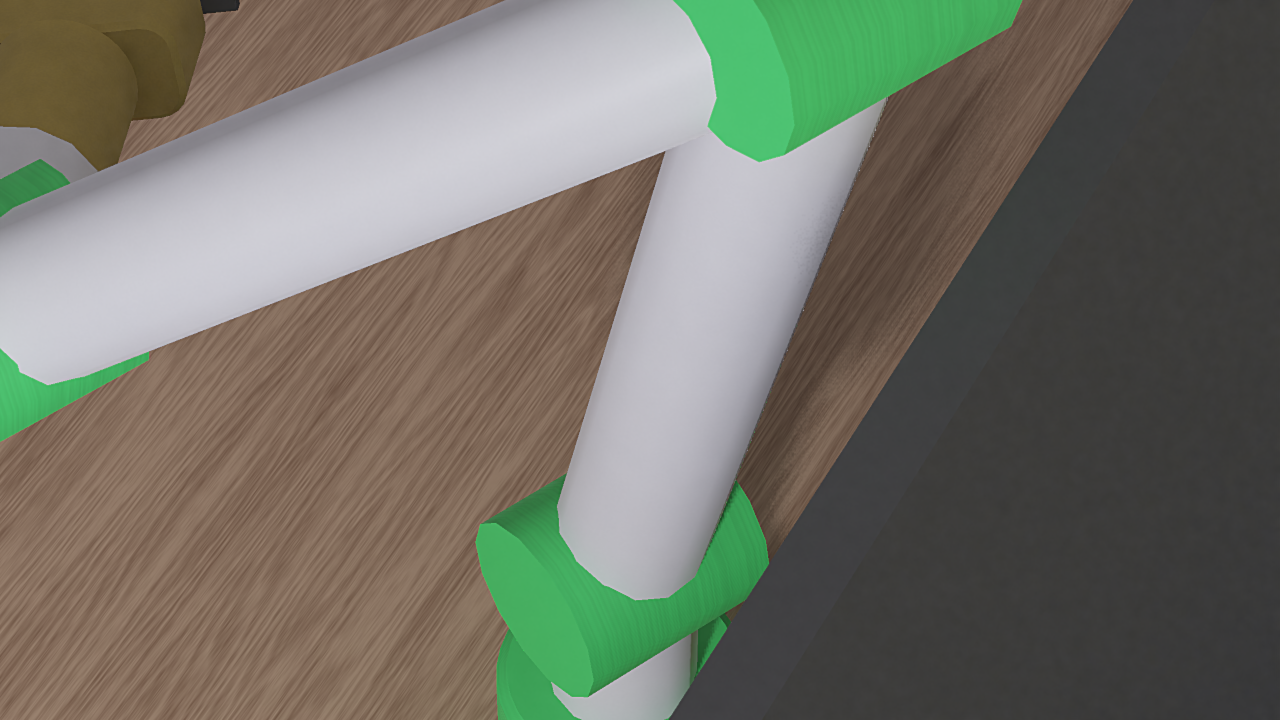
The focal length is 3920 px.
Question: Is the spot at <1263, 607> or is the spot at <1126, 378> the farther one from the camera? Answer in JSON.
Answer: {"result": "spot at <1263, 607>"}

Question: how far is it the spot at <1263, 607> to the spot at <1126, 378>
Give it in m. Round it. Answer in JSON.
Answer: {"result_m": 0.5}

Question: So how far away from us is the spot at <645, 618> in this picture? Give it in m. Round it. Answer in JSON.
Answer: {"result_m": 1.3}

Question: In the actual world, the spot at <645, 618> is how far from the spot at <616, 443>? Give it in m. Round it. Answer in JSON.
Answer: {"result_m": 0.1}

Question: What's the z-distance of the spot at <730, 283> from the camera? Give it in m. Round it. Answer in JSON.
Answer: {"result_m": 1.1}

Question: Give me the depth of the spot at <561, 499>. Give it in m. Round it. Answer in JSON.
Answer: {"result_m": 1.3}

